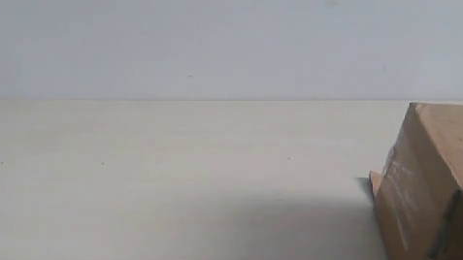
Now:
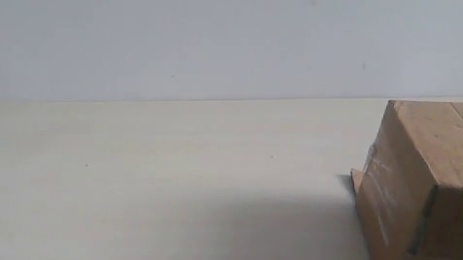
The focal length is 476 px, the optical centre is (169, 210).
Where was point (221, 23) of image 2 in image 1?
[240, 23]
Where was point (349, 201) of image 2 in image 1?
[368, 204]
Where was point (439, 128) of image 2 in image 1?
[462, 132]
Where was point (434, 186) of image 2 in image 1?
[456, 191]
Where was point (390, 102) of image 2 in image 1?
[412, 104]
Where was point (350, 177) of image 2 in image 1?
[369, 179]
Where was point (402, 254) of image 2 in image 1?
[422, 259]
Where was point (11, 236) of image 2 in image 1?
[27, 233]
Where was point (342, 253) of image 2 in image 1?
[359, 257]
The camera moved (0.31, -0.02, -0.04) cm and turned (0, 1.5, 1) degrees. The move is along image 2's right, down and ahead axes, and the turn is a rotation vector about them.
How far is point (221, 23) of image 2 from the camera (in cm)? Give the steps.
In image 1: (240, 23)
Lens distortion: small
Corrected for the turn = (240, 23) rotated by (0, -1.5, -1) degrees = (224, 23)
Disparity in x = 224 - 221 = 3 px, too small to triangulate
Depth by eye ~ 59.9 cm
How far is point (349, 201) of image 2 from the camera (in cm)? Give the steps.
In image 1: (368, 204)
Lens distortion: small
Corrected for the turn = (368, 204) rotated by (0, -1.5, -1) degrees = (353, 201)
Disparity in x = 353 - 349 = 4 px, too small to triangulate
Depth by eye ~ 45.3 cm
